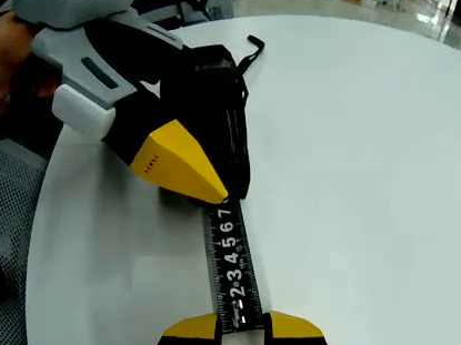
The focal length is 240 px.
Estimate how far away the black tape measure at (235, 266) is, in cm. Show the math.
True size ≈ 2.2 cm
Endpoints: (210, 271), (252, 263)
Size in the image = sqrt((252 - 210)^2 + (271 - 263)^2) = 43 px
Distance = focal length * true size / size in the image = 240 * 2.2 / 43 = 12.3 cm
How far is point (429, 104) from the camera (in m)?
0.193
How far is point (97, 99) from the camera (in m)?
0.082
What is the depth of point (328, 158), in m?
0.165
